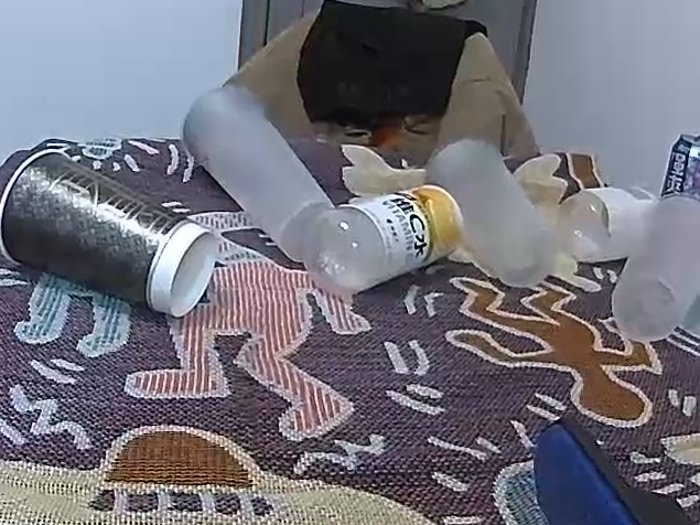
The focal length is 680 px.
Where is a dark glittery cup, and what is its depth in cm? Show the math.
Location: (101, 226)
Opposite edges: (7, 187), (203, 296)
Apparent span = √((203 − 7)² + (296 − 187)²) = 224 px
True span ≈ 15.4 cm
Depth = focal length × true span ÷ apparent span = 680 × 15.4 ÷ 224 = 46.8 cm
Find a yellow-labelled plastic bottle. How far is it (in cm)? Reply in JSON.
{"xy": [388, 235], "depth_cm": 47.4}
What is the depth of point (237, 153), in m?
0.59
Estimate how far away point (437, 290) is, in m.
0.51
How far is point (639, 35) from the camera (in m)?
1.43
